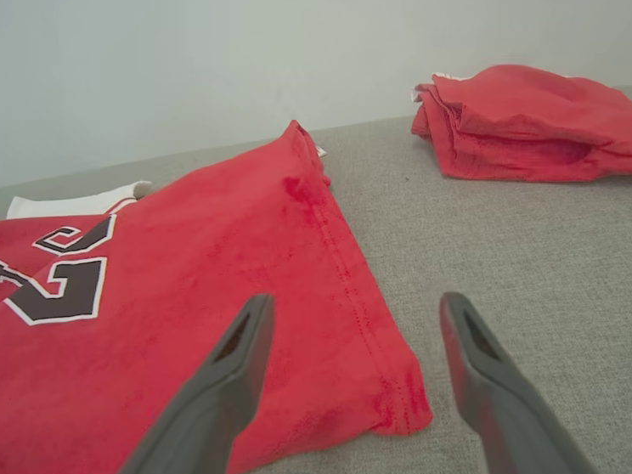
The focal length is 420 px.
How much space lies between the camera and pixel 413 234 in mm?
242

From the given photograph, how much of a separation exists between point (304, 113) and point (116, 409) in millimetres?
479

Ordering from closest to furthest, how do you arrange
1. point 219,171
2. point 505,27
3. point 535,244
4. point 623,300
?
point 623,300
point 535,244
point 219,171
point 505,27

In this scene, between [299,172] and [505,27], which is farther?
[505,27]

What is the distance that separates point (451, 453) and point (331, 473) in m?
0.045

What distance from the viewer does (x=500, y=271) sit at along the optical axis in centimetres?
20.5

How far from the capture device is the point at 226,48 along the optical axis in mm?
553

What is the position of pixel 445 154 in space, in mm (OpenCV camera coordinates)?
(90, -58, 287)

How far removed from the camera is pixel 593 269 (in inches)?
7.61

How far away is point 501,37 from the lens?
0.511m

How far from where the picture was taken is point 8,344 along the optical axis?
8.44 inches

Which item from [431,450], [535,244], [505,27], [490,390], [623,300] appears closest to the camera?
[490,390]

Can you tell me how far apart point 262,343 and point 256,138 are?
0.552m

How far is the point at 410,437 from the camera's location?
15.3 centimetres

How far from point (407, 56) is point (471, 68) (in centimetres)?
8.6

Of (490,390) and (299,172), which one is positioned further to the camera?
(299,172)

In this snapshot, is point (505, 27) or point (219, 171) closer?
point (219, 171)

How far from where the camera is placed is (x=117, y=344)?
0.210 m

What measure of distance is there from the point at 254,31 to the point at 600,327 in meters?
0.513

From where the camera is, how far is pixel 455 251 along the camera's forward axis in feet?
0.734

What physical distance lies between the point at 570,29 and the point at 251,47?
1.320ft

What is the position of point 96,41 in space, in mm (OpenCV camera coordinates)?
(-271, -243, 561)

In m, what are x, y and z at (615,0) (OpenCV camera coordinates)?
(0.363, -0.291, 0.471)
